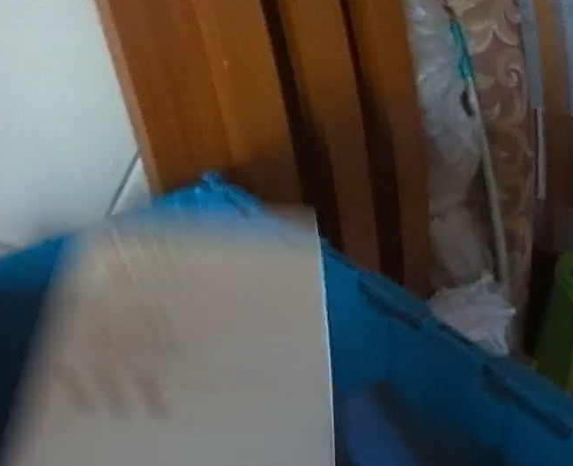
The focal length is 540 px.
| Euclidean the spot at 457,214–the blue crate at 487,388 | 83.8 cm |
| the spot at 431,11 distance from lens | 91.7 cm |
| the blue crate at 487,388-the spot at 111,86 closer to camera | the blue crate at 487,388 |
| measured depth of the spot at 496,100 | 99.7 cm |
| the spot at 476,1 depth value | 92.9 cm |
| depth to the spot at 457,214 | 106.1 cm |
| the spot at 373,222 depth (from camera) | 93.1 cm |
